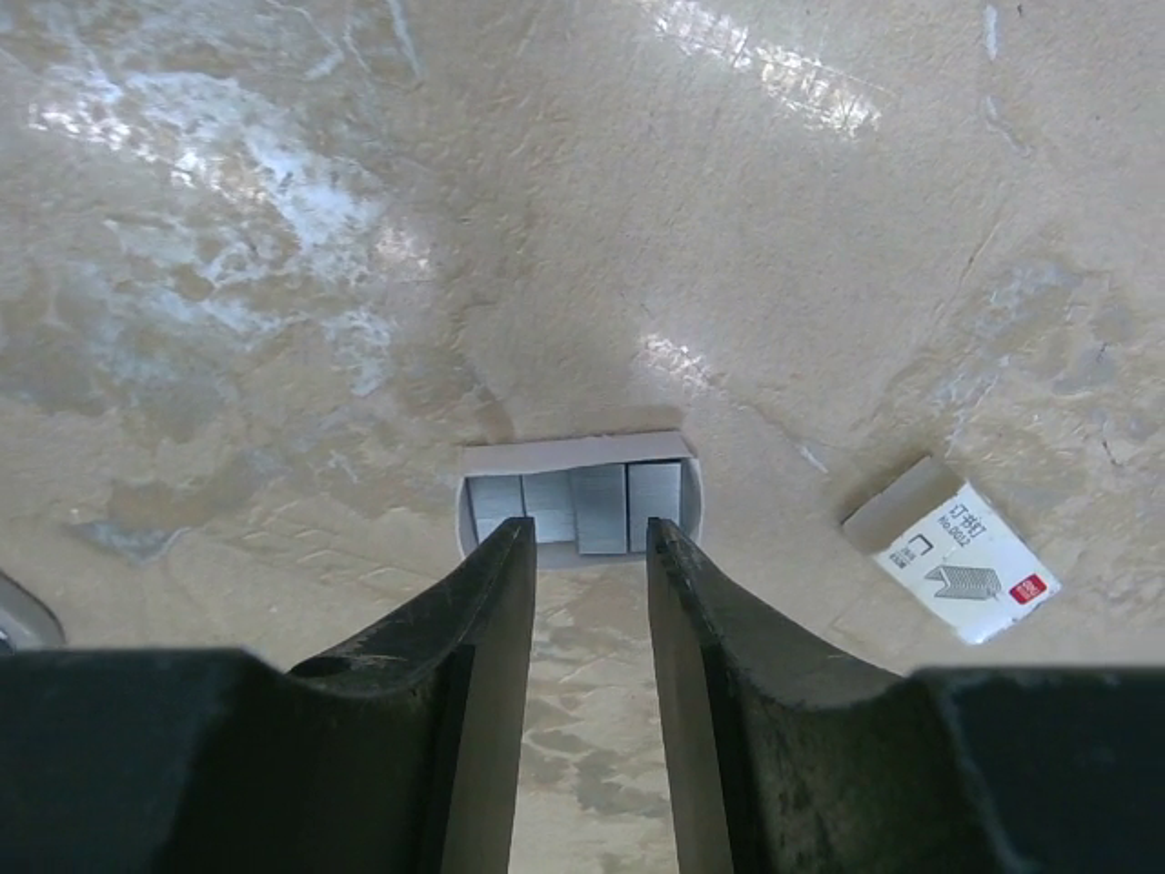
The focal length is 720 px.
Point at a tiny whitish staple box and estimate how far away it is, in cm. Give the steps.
Location: (932, 532)
Edges: (914, 593), (994, 513)
Size in pixels = √((994 - 914)² + (593 - 513)²) = 113 px
Physical size ≈ 2.9 cm
Distance = focal length × physical size / size in pixels = 720 × 2.9 / 113 = 18.5 cm
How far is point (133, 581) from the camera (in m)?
0.186
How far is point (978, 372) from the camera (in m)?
0.178
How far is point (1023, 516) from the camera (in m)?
0.203
